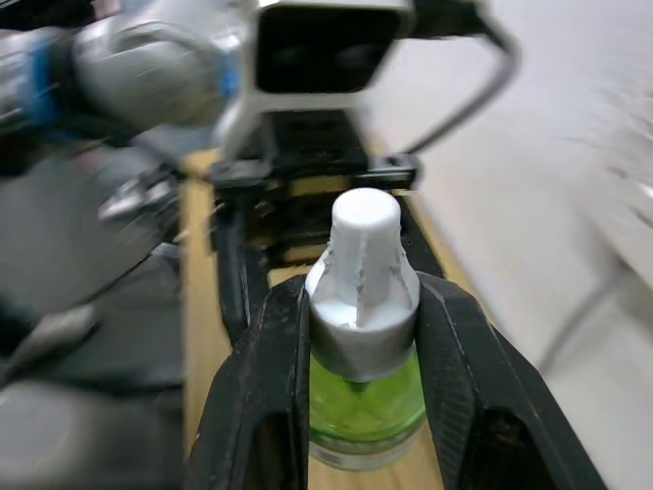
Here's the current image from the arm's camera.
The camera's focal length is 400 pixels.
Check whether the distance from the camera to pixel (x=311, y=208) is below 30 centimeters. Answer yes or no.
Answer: yes
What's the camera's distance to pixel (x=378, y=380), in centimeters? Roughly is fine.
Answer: 9 centimeters
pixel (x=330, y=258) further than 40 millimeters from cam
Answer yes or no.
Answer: yes
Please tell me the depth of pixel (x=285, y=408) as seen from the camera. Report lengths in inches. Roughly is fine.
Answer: 2 inches
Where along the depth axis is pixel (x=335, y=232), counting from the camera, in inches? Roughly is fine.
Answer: 3 inches
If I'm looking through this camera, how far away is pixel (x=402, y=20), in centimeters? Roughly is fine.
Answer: 12 centimeters
